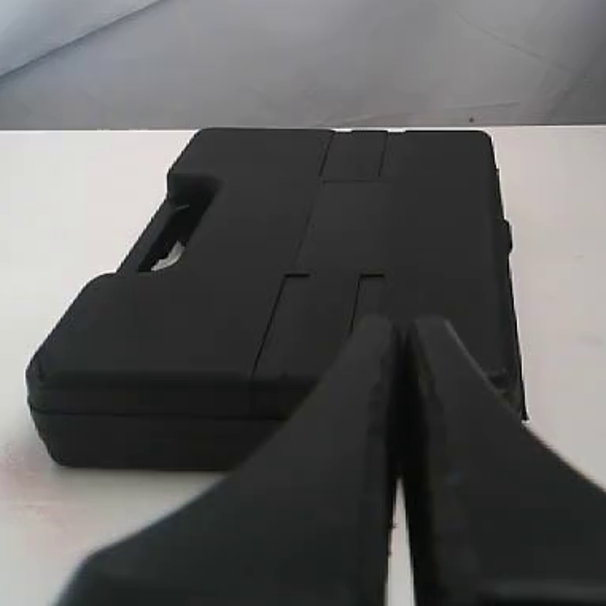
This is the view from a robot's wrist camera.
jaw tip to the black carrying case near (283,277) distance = 0.28 m
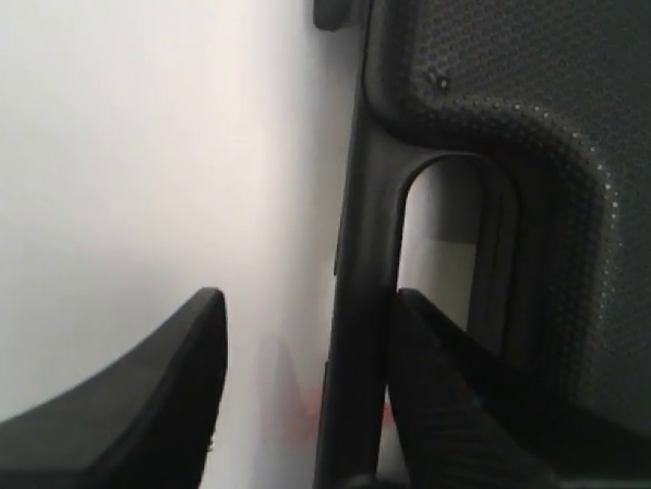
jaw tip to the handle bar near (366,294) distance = 0.02 m
